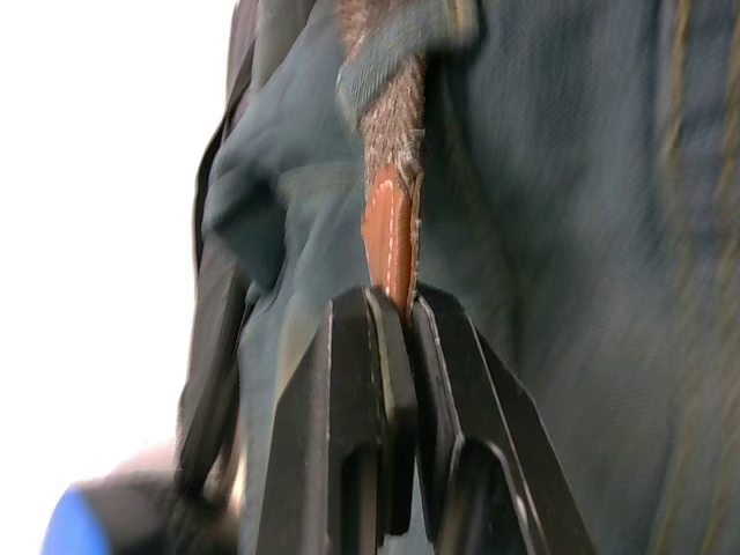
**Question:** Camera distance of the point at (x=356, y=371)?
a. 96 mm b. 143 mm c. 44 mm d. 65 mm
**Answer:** d.

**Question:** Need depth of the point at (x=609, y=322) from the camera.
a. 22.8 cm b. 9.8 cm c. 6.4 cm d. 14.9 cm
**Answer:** b.

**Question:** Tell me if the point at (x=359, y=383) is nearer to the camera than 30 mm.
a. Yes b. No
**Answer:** b.

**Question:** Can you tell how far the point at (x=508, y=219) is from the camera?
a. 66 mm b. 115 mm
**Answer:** b.

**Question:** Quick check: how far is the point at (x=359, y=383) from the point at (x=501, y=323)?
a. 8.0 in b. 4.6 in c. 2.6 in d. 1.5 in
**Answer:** c.

